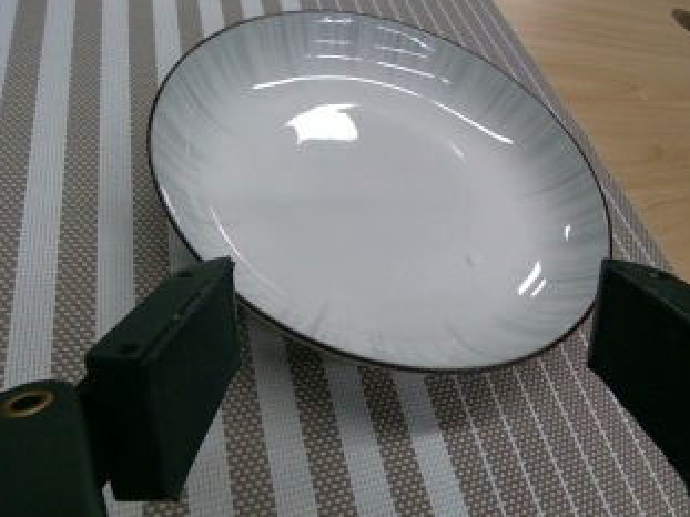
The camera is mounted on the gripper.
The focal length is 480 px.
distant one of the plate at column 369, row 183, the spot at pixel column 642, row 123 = spot at pixel column 642, row 123
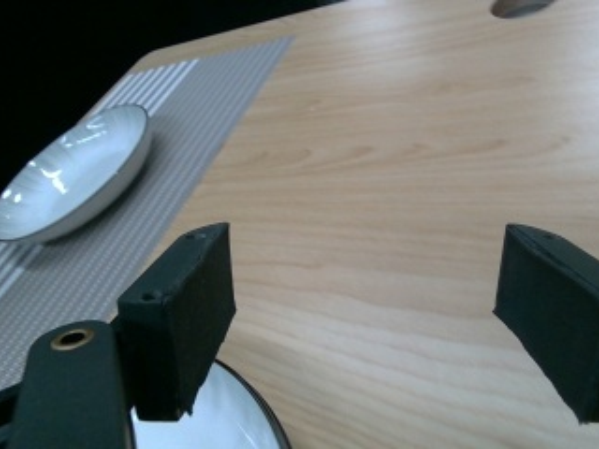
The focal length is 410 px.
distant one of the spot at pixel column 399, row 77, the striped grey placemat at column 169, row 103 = striped grey placemat at column 169, row 103
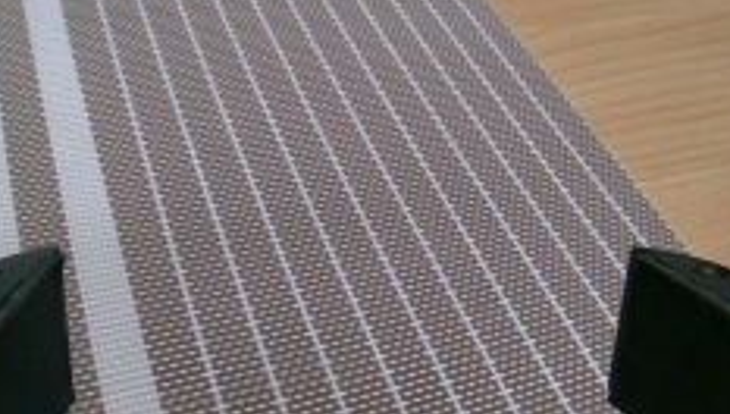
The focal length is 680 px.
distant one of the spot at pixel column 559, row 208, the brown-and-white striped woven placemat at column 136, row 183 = spot at pixel column 559, row 208
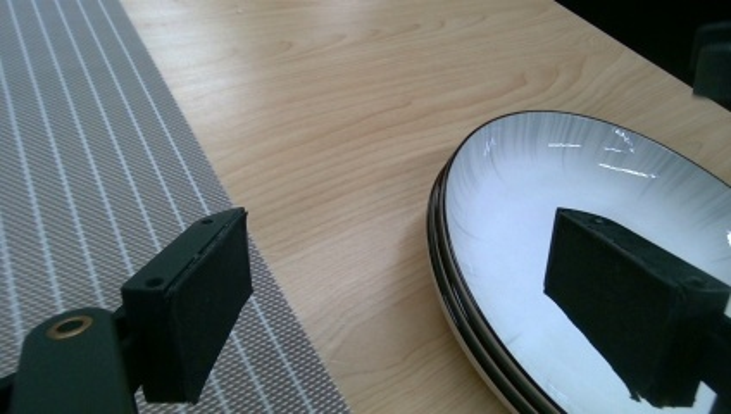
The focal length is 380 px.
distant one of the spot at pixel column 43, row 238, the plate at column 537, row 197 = plate at column 537, row 197
